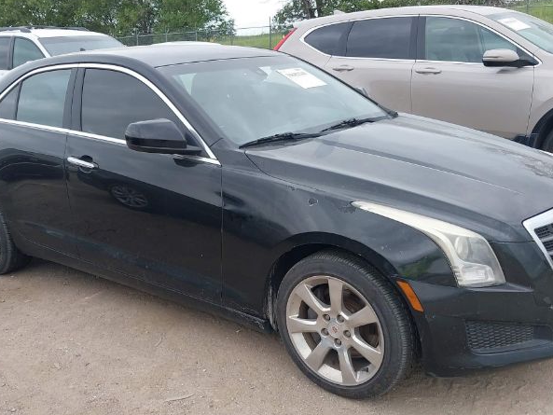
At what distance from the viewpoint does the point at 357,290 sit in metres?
2.89

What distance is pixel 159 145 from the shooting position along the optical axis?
3365 mm

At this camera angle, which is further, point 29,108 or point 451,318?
point 29,108

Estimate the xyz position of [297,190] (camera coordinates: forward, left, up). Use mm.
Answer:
(3055, -102, 78)

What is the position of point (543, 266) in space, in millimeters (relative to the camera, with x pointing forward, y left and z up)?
(2712, -1128, -249)

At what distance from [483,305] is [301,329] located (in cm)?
90

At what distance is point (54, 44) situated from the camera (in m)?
10.3

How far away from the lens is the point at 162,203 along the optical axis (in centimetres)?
351

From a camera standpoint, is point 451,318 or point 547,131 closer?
point 451,318

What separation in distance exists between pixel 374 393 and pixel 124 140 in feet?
6.55

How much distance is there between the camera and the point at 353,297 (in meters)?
2.99

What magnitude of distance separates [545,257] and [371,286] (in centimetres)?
74

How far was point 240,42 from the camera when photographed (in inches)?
937

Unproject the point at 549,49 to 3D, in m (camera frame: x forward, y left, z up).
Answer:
(6.19, -2.59, 1.49)

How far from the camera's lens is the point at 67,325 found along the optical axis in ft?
13.3

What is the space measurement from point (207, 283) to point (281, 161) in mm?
790

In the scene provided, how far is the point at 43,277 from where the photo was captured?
4822mm

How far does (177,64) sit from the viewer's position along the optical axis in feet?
12.7

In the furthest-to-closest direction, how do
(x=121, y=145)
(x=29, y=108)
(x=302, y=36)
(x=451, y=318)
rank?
(x=302, y=36) > (x=29, y=108) > (x=121, y=145) > (x=451, y=318)

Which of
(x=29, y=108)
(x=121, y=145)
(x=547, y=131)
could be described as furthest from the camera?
(x=547, y=131)

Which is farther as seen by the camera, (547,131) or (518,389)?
(547,131)

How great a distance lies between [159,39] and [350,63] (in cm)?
2405

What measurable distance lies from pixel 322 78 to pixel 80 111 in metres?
1.61
